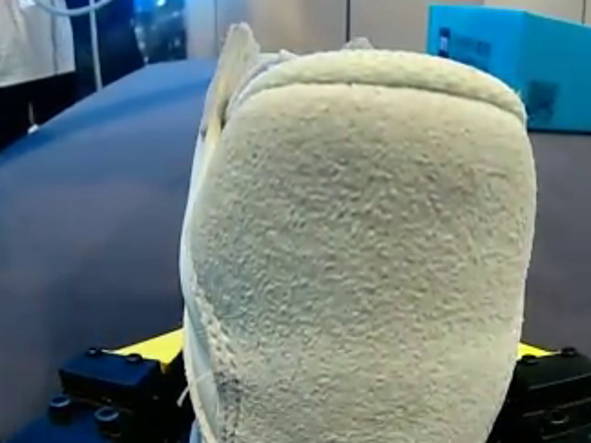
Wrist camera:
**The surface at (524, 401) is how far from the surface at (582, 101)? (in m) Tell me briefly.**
I'd say 0.468 metres.

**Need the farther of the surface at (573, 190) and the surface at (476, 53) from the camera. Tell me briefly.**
I'd go with the surface at (476, 53).

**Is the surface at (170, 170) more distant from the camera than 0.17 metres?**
Yes.

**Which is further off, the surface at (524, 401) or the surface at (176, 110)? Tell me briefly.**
The surface at (176, 110) is the more distant one.

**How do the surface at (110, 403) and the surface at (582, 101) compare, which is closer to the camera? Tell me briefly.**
The surface at (110, 403), I think.

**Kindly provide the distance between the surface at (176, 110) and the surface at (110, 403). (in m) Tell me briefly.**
~0.466 metres

